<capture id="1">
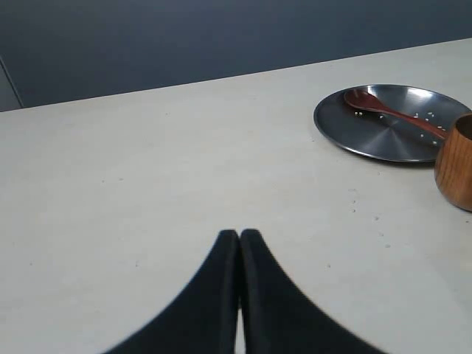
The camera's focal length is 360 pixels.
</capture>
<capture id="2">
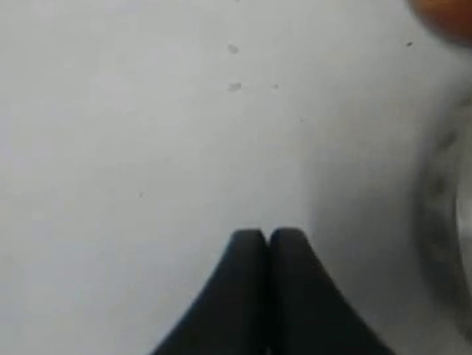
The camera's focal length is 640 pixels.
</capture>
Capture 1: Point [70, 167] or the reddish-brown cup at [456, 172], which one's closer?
The reddish-brown cup at [456, 172], by the look of it.

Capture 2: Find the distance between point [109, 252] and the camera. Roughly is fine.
About 21 centimetres.

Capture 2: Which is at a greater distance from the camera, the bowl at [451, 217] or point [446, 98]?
It would be point [446, 98].

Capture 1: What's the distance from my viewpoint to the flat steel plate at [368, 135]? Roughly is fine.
I'd estimate 48 centimetres.

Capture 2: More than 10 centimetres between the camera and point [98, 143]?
yes

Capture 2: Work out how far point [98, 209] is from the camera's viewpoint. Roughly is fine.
Looks like 21 centimetres.

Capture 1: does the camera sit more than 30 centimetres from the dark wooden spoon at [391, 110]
yes

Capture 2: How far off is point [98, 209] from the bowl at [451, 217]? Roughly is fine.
About 12 centimetres apart.

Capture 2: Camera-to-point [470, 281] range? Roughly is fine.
The camera is 20 centimetres from point [470, 281].

